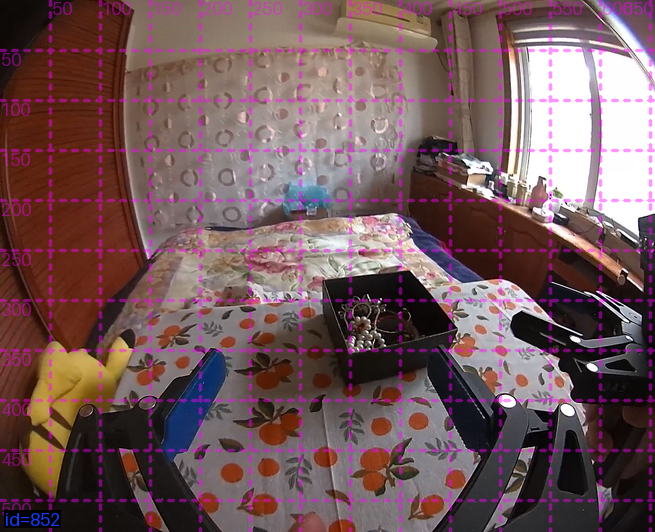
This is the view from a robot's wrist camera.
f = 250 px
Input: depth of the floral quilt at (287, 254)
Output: around 45.0 in
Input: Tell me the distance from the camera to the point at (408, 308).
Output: around 13.4 in
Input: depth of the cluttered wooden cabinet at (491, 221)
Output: around 51.8 in
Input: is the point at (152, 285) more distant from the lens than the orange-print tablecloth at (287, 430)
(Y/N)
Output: Y
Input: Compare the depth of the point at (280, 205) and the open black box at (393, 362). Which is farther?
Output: the point at (280, 205)
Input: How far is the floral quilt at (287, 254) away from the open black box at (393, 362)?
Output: around 37.6 in
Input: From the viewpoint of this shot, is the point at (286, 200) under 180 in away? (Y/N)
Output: Y
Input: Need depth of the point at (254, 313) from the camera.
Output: around 13.9 in
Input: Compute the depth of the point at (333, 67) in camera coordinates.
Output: around 58.6 in
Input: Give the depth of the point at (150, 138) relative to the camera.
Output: around 56.1 in
